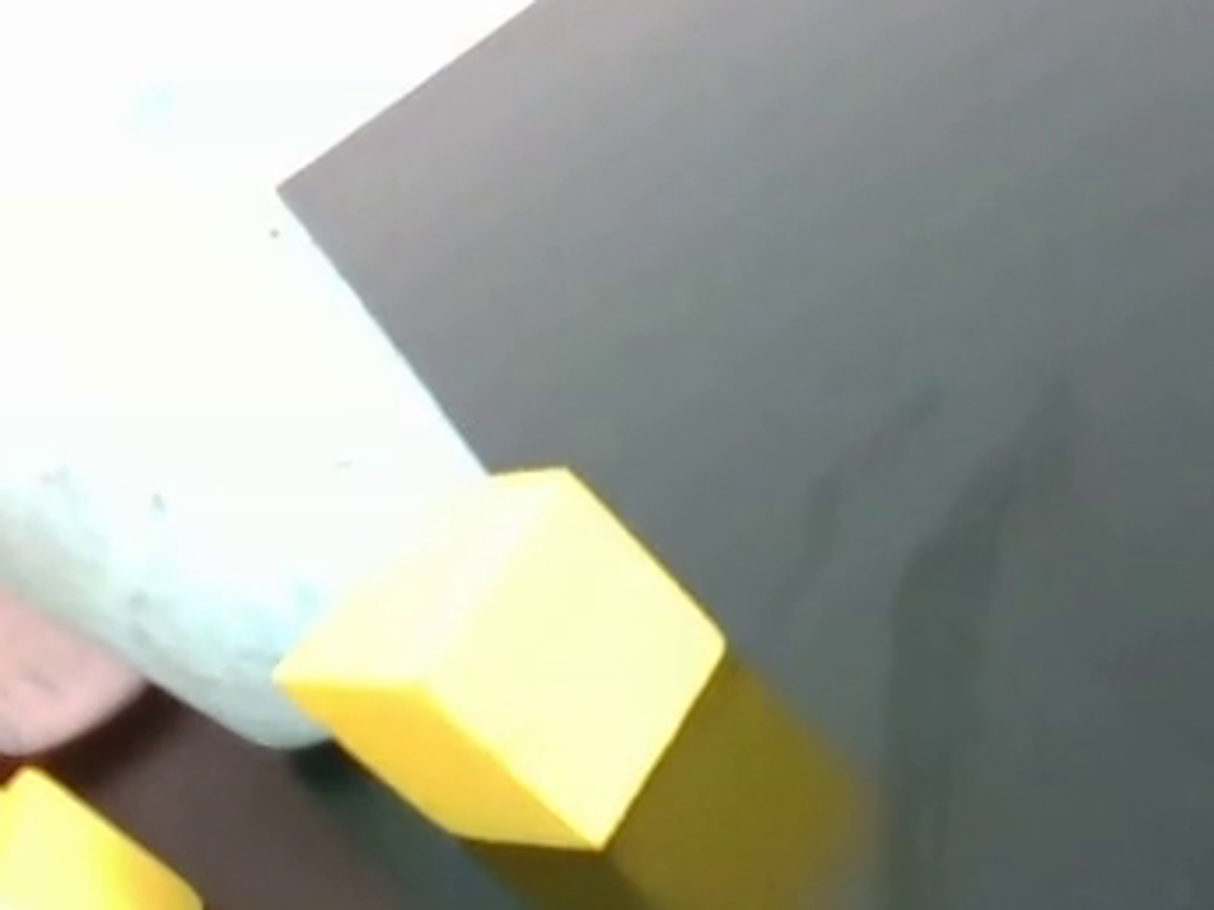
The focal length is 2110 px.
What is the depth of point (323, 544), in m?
0.274
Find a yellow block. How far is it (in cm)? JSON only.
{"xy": [516, 670], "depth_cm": 23.2}
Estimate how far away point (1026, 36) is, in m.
0.312
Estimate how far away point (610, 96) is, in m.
0.407
